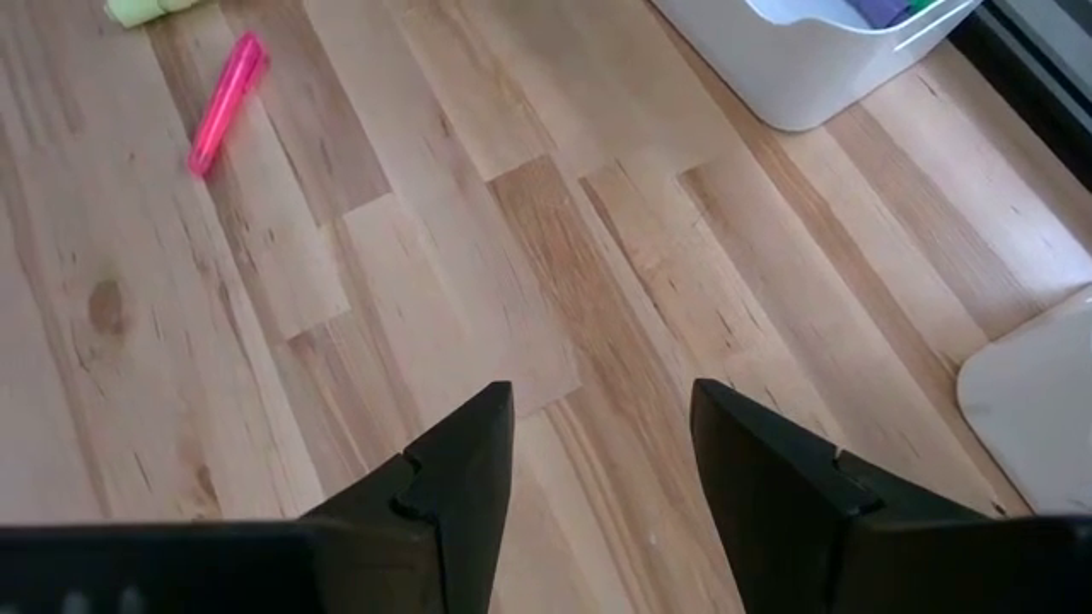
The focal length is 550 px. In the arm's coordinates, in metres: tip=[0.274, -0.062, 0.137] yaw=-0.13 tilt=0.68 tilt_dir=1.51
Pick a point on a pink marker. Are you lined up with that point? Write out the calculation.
Pink marker: pixel (248, 60)
Spot straight below the gripper: (600, 450)
Offset right in the picture ≈ -0.192 m
Offset up in the picture ≈ 0.211 m
Picture right, in the arm's axes = (cos(yaw), sin(yaw)) = (cos(-0.13), sin(-0.13)) = (0.992, -0.130)
Picture up, in the arm's axes = (-sin(yaw), cos(yaw)) = (0.130, 0.992)
Move = offset right * picture right + offset up * picture up = -0.192 * (0.992, -0.130) + 0.211 * (0.130, 0.992) = (-0.163, 0.234) m
Target = tip + move = (0.274, -0.062) + (-0.163, 0.234) = (0.111, 0.172) m
Distance to move = sqrt((-0.163)^2 + 0.234^2) = 0.285 m
Lined up (within 0.02 m)? 0.285 >= 0.02, so no
